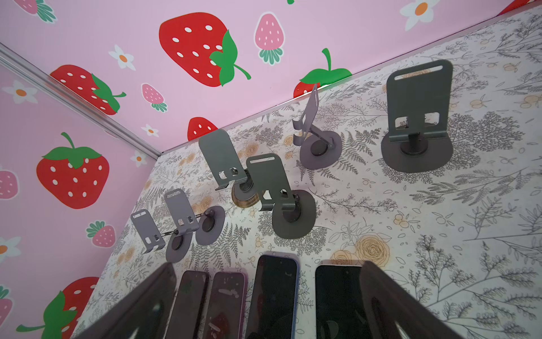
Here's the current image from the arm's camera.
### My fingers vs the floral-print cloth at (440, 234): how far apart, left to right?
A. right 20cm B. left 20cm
A.

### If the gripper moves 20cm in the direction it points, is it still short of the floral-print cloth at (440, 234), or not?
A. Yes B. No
B.

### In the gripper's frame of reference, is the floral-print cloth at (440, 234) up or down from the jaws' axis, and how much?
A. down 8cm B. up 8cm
A.

